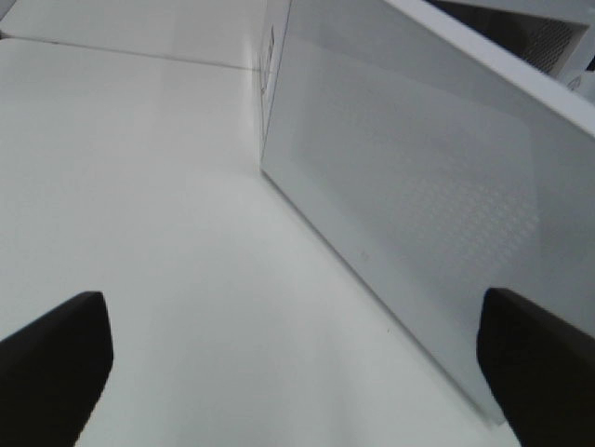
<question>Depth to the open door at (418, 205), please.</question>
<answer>Roughly 36.3 centimetres</answer>
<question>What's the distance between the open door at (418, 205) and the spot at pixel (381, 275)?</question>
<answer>Roughly 9.5 centimetres</answer>
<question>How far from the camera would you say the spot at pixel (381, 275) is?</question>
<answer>Roughly 43.0 centimetres</answer>
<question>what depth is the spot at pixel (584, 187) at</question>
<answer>Roughly 25.7 centimetres</answer>
